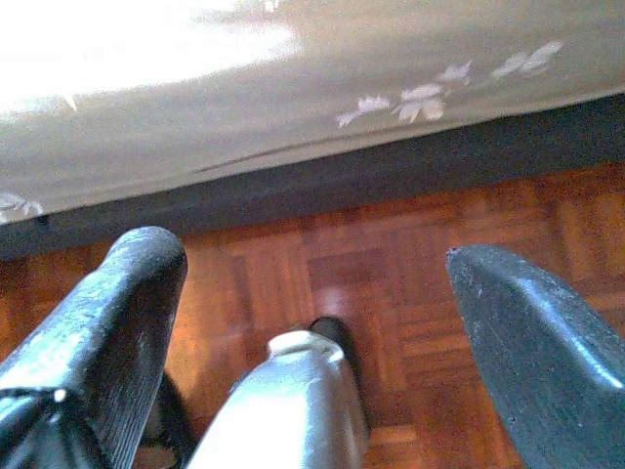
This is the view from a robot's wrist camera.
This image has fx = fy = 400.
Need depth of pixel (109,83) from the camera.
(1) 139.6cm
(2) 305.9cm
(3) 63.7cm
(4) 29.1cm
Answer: 4
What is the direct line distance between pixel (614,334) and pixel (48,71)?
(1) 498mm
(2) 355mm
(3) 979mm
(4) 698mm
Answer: 2
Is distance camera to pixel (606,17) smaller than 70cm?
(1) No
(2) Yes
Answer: 2
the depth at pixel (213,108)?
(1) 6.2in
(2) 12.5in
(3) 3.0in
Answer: 2
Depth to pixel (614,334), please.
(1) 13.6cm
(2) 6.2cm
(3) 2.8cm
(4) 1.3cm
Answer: 2
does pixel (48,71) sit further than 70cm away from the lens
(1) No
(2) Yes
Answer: 1
